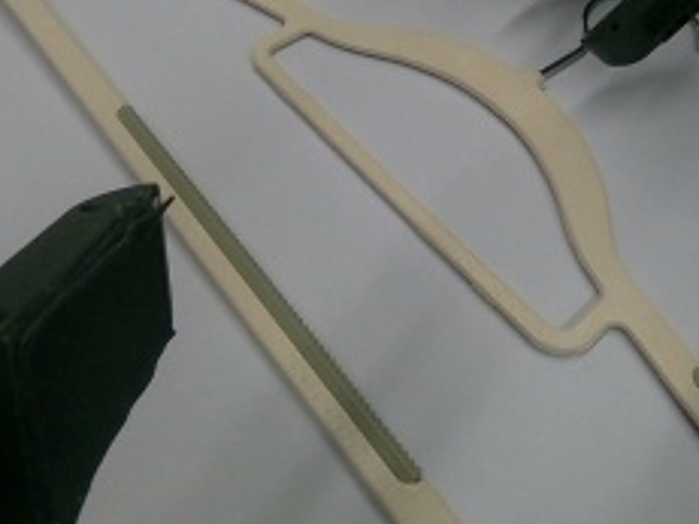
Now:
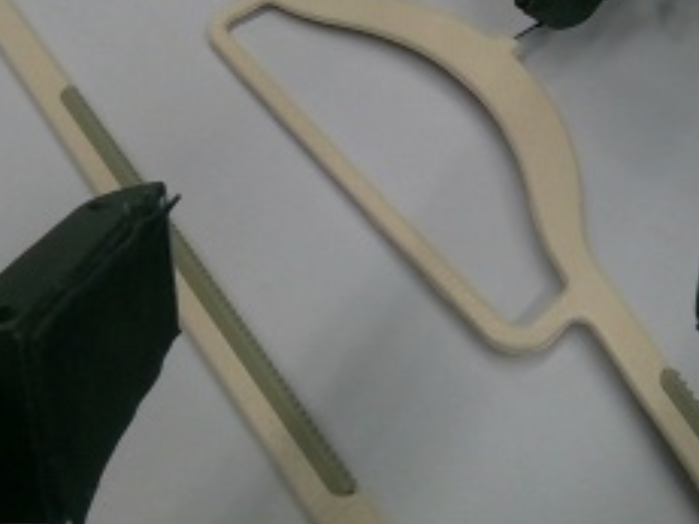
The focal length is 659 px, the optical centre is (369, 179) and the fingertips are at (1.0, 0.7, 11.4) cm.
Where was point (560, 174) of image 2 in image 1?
[593, 191]
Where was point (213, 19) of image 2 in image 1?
[256, 45]
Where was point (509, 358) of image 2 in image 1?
[557, 359]
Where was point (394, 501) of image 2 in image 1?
[453, 486]
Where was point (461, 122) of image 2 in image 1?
[493, 143]
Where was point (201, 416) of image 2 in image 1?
[251, 393]
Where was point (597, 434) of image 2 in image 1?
[642, 428]
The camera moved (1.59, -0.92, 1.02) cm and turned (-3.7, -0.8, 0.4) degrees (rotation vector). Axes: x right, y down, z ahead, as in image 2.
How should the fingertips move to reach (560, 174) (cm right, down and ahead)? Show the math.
Same point in image 1: (593, 191)
Lens distortion: small
Corrected for the turn = (593, 191) rotated by (3.7, 0.8, -0.4) degrees = (603, 147)
Shift in x = 603 - 560 = 43 px
Pixels from centre = 603 - 369 = 234 px
Depth = (focal length · move right - pixels from centre · move ahead) / shift = (659 · 1.59 - 234 · 1.02) / 43 = (1047.81 - 238.68) / 43 = 809.13 / 43 = 18.8 cm
Right of the camera = (x - centre x) · depth / focal length = (560 - 369) · 18.8 / 659 = 5.4 cm
Down from the camera = (y - centre y) · depth / focal length = (174 - 179) · 18.8 / 659 = -0.1 cm
Offset = (right, down, depth) - fingertips = (5.4, -0.1, 18.8) - (1.0, 0.7, 11.4) = (4.4, -0.8, 7.4) cm
If I closed now, would that point be between the fingertips? no
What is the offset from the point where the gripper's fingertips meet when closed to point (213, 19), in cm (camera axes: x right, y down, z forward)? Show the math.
Same point in image 1: (256, 45)
Lens distortion: small
Corrected for the turn = (256, 45) rotated by (3.7, 0.8, -0.4) degrees = (263, 1)
Shift in x = 263 - 213 = 50 px
Pixels from centre = 263 - 369 = -106 px
Depth = (focal length · move right - pixels from centre · move ahead) / shift = (659 · 1.59 - (-106) · 1.02) / 50 = (1047.81 - (-108.12)) / 50 = 1155.93 / 50 = 23.1 cm
Right of the camera = (x - centre x) · depth / focal length = (213 - 369) · 23.1 / 659 = -5.5 cm
Down from the camera = (y - centre y) · depth / focal length = (19 - 179) · 23.1 / 659 = -5.6 cm
Offset = (right, down, depth) - fingertips = (-5.5, -5.6, 23.1) - (1.0, 0.7, 11.4) = (-6.5, -6.3, 11.7) cm
If I closed now, would that point be between the fingertips? no
